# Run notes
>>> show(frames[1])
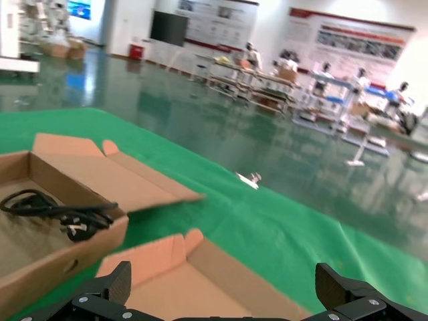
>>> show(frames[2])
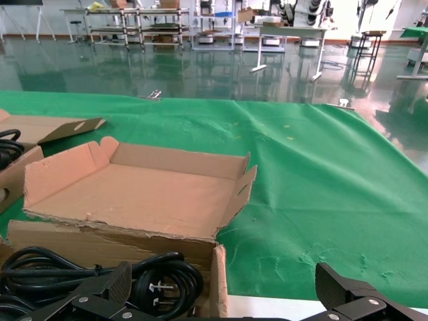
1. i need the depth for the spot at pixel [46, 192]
33 cm
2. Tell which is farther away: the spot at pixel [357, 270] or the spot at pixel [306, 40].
The spot at pixel [306, 40]
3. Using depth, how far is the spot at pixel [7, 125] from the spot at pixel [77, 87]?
285 cm
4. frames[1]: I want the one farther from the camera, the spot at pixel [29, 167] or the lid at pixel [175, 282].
The spot at pixel [29, 167]
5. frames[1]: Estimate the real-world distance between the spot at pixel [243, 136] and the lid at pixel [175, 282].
310 cm
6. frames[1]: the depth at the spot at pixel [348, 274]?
44 cm
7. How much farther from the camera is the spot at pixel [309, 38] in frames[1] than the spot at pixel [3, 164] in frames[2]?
404 cm
